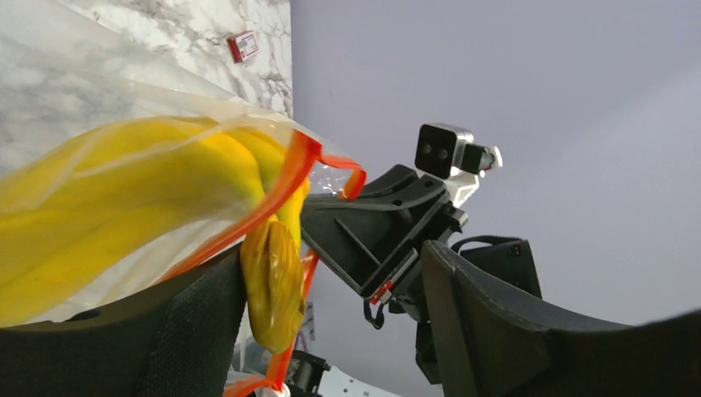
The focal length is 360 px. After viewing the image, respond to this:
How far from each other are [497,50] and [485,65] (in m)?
0.04

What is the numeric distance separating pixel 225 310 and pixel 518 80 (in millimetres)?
751

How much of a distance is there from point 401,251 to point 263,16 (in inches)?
24.42

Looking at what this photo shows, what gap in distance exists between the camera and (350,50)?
806 mm

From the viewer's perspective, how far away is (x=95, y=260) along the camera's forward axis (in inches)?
5.73

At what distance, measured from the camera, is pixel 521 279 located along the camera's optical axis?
287 mm

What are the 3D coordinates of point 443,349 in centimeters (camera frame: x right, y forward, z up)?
(2.9, 11.6, -4.8)

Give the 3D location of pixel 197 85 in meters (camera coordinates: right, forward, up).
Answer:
(-0.220, 0.501, 0.165)

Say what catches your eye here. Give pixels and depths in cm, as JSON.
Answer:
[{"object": "yellow bananas", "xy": [149, 207], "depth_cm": 14.8}]

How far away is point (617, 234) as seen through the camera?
655 millimetres

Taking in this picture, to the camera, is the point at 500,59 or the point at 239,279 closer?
the point at 239,279

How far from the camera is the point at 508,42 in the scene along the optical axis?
2.336 feet

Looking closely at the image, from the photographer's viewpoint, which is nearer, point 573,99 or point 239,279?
point 239,279

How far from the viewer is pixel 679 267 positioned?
0.62m

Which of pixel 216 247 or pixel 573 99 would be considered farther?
pixel 573 99

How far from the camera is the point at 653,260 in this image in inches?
25.09

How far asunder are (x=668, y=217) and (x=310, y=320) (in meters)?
0.73

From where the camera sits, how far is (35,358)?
0.158 ft
